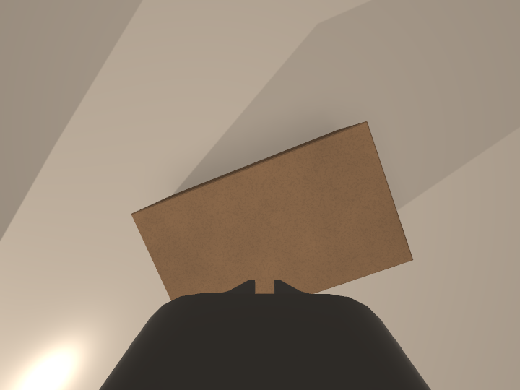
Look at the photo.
Does aligning the hand with the box at (281, 222) involve moving right? Yep.
the move, not forward, that aims the claw at the surface at (40, 165) (inches)? Round it. 8 to the left / 2 up
Compute the left/right, up/down and forward/back components of the move to the surface at (24, 309), in the hand frame. Measure in inches. Round it. 9 to the left / 3 down / 5 forward
Looking at this frame, how far are the fingertips from the surface at (299, 162) (inches)? Round it. 3
What forward advance puts the fingertips level with the surface at (40, 165) (inches)? Round it. 5
Robot self-check: advance 1in in gripper direction; still short of the box at (281, 222)? Yep.
